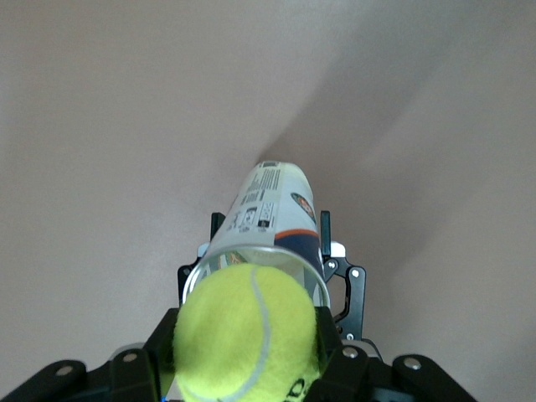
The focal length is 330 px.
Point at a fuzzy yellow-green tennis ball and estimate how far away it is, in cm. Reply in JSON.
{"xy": [244, 342], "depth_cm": 11.9}
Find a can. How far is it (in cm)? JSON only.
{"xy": [269, 228], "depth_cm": 17.7}
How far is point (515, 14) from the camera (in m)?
0.29
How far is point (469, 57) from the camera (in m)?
0.30
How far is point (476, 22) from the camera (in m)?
0.29
